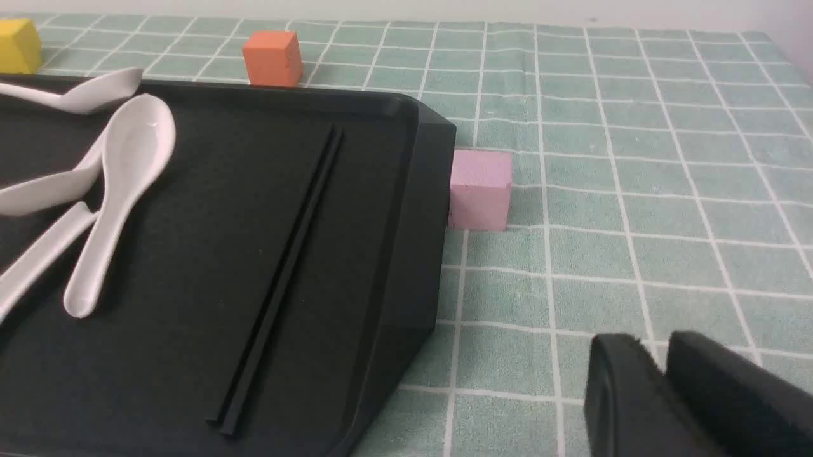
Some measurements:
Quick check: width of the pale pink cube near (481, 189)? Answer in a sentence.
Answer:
The width of the pale pink cube near (481, 189) is 3.3 centimeters.
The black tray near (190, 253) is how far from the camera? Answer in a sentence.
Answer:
Measured from the camera, the black tray near (190, 253) is 31.9 centimeters away.
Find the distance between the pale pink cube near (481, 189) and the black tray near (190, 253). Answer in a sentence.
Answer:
The 3D distance between the pale pink cube near (481, 189) and the black tray near (190, 253) comes to 16.4 centimeters.
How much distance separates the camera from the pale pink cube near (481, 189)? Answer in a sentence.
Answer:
From where the picture was taken, the pale pink cube near (481, 189) is about 31.2 centimeters away.
